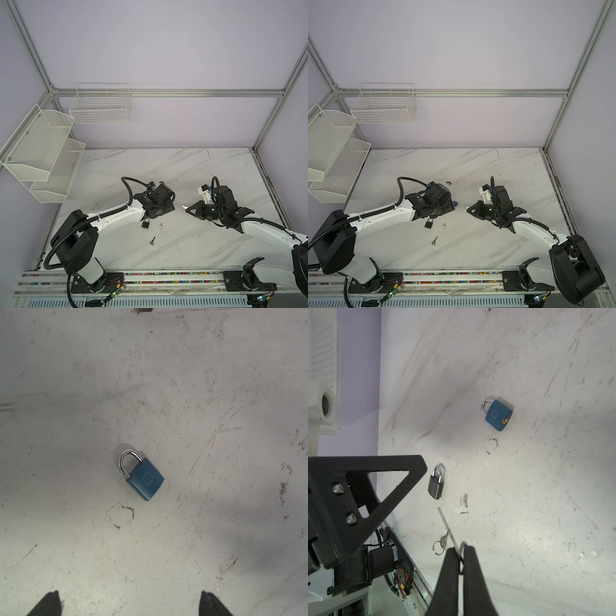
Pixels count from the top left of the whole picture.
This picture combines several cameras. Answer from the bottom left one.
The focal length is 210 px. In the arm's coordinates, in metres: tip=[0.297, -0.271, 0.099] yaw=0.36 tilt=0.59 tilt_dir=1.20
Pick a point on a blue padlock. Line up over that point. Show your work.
Blue padlock: pixel (144, 479)
Spot straight below the gripper: (89, 551)
Error right in the picture ≈ 0.043 m
Error up in the picture ≈ 0.054 m
Picture right, in the arm's axes = (cos(yaw), sin(yaw)) = (cos(0.36), sin(0.36)) = (0.936, 0.352)
Picture up, in the arm's axes = (-sin(yaw), cos(yaw)) = (-0.352, 0.936)
Move = error right × picture right + error up × picture up = 0.043 × (0.936, 0.352) + 0.054 × (-0.352, 0.936) = (0.021, 0.066) m
New position = tip + move = (0.297, -0.271) + (0.021, 0.066) = (0.318, -0.205) m
Length of the move = √(0.021² + 0.066²) = 0.069 m
Already lined up (within 0.02 m)? 0.069 ≥ 0.02, so no
